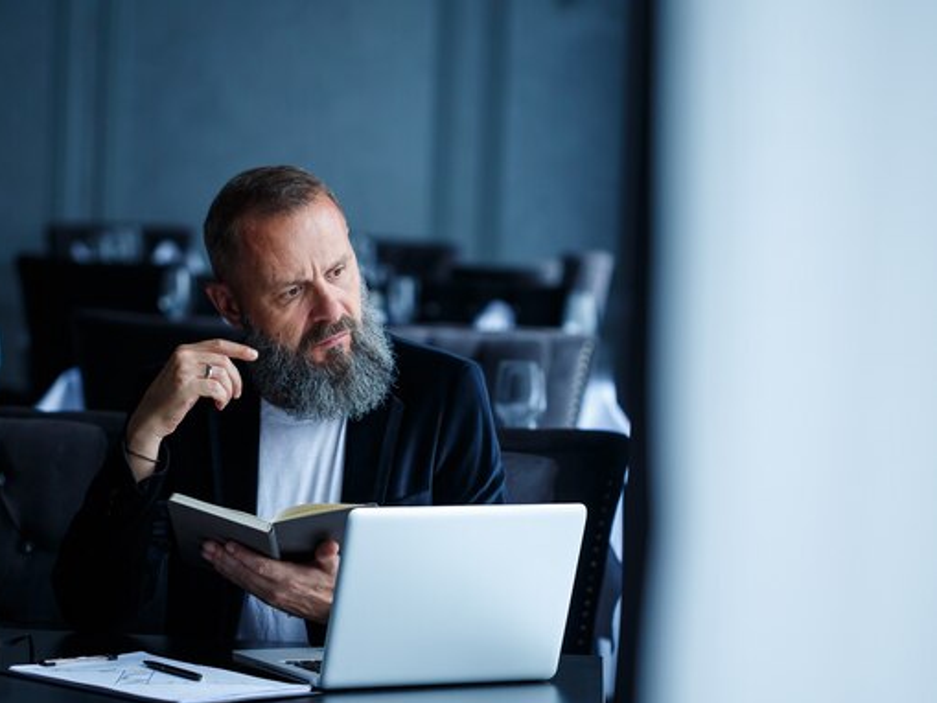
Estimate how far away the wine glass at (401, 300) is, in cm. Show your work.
Opposite edges: (403, 274), (399, 325)
True size: about 18.1 cm
Size in the image = sqrt((403 - 399)^2 + (325 - 274)^2) = 51 px
Focal length: about 1720 px
Depth = focal length * true size / size in the image = 1720 * 18.1 / 51 = 610.4 cm
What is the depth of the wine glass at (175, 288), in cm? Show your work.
Opposite edges: (178, 264), (173, 319)
True size: about 17.6 cm
Size in the image = sqrt((178 - 173)^2 + (319 - 264)^2) = 55 px
Depth = focal length * true size / size in the image = 1720 * 17.6 / 55 = 550.4 cm
